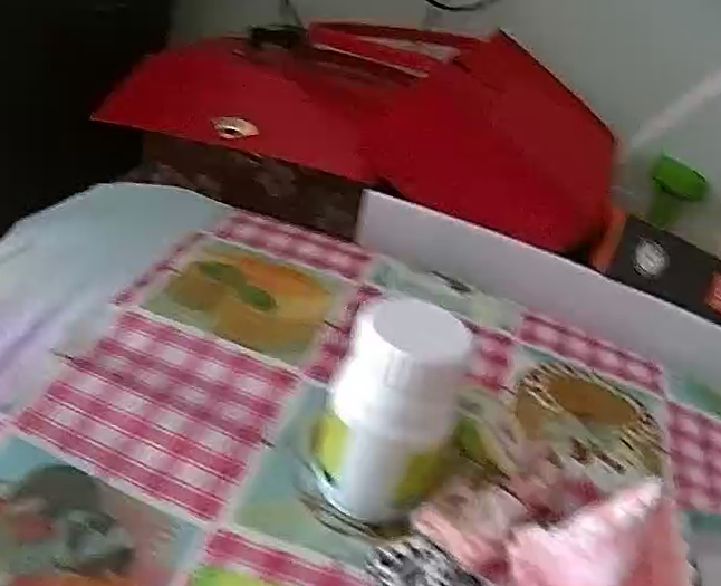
When you look at this photo, can you tell me which of the two, the spot at (309, 537) or the spot at (518, 19), is positioned farther away from the camera that took it?
Answer:
spot at (518, 19)
whether the spot at (172, 512) is farther from the viewer than the spot at (510, 396)
Answer:
No.
How far does the spot at (486, 464) sit from the spot at (172, 512)? (in millimetres) A rough figure will do. Digits only.
Answer:
161
Could you estimate how far the spot at (267, 299) is from the camera? (in millimetres) A rough figure will do. Digits only.
Answer:
472
I need to know if the spot at (86, 362) is closer than 800 mm to the camera.
Answer:
Yes.
How far is the spot at (486, 464) from where the picture was taken? (in millimetres) A rough figure will do. Digits only.
Answer:
342
How far do you reckon the spot at (518, 19) is from the spot at (267, 299)? (in millimetres) A rough figure will do. Digits only.
Answer:
538
Tell me how far it is between the spot at (510, 396) and the spot at (309, 537). (in millimetres) A rough figure will do. Digits only.
Answer:
186
